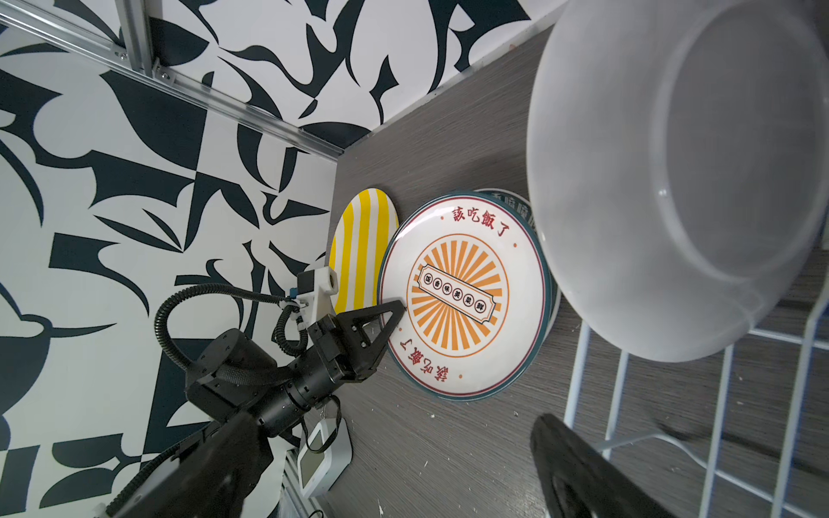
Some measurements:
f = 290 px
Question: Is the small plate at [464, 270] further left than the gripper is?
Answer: no

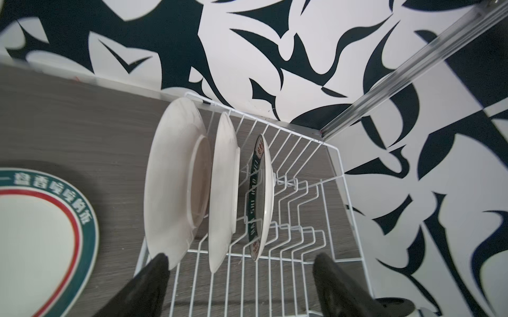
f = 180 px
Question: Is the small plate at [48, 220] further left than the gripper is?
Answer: yes

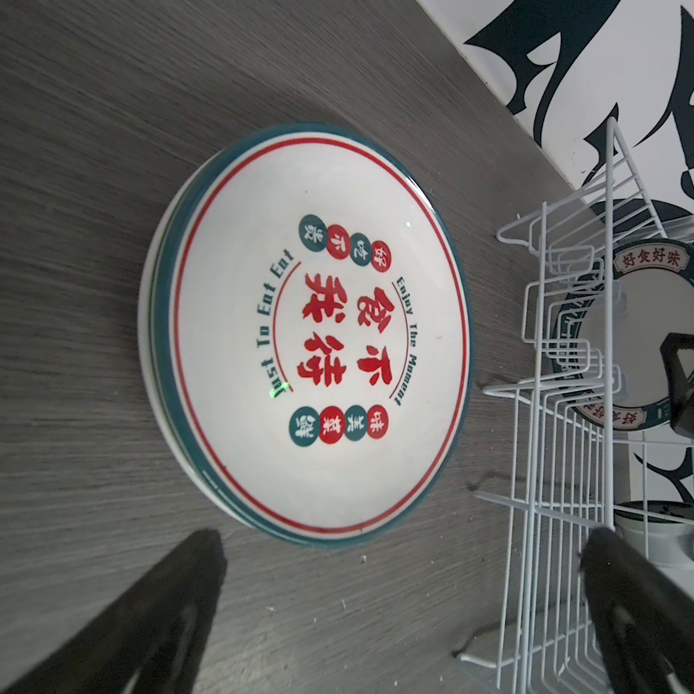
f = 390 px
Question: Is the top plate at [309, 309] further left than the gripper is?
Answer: yes

